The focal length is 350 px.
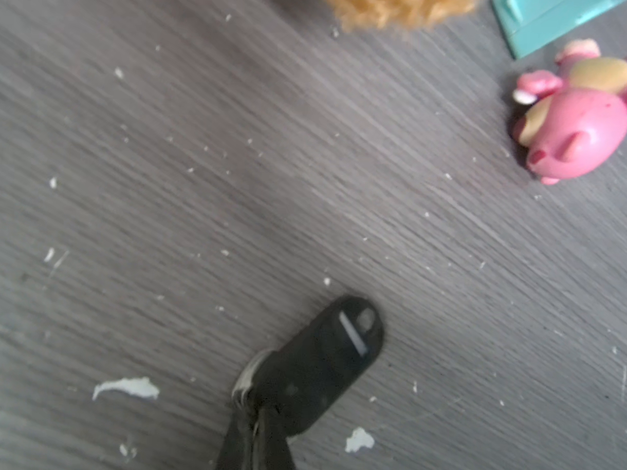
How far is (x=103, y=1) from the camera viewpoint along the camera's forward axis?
0.289 feet

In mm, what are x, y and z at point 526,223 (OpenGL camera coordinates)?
(92, 5, -171)

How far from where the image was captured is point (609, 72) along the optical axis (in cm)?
15.7

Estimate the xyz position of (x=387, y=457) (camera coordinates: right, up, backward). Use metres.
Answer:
(0.024, -0.070, -0.123)

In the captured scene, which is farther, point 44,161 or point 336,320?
point 336,320

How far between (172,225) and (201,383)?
0.04 m

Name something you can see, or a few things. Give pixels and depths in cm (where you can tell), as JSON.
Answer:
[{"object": "thin silver metal ring", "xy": [247, 379]}, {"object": "black oblong fob", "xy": [324, 360], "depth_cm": 10.9}]

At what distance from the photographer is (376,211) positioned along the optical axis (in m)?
0.13

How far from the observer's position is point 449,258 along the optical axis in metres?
0.15

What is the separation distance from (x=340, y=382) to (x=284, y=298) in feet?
0.10

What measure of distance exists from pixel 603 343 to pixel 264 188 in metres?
0.18

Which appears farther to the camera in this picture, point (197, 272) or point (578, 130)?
point (578, 130)

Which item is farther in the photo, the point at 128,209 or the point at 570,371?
the point at 570,371

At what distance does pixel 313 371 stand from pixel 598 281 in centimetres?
16.3

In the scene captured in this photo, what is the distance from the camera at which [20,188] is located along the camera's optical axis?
75 millimetres

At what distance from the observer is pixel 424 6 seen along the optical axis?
74mm

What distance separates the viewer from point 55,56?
0.08 meters

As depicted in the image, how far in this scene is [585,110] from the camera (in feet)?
0.48
